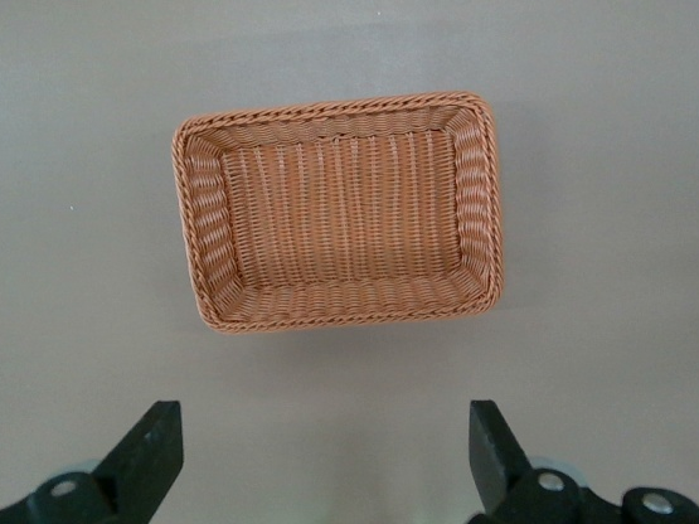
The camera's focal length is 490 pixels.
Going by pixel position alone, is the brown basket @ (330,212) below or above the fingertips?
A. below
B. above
B. above
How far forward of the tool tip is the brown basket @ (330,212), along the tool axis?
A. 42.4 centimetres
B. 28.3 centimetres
A. 42.4 centimetres
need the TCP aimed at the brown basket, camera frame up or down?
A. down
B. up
B. up
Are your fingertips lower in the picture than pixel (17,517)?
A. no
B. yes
A. no
